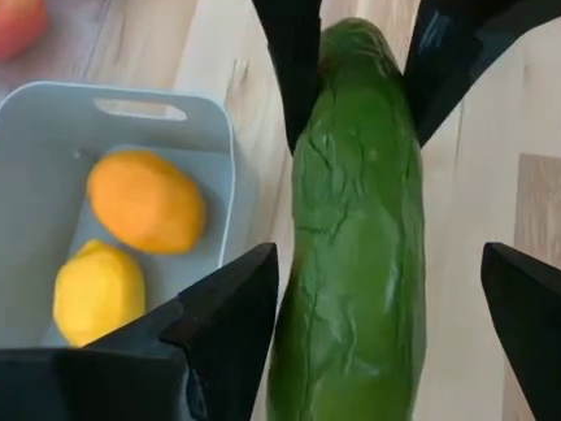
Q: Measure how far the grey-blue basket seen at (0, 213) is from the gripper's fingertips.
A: approx. 24.4 centimetres
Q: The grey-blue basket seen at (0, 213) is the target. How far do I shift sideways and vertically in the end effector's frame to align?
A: left 20.7 centimetres, down 3.8 centimetres
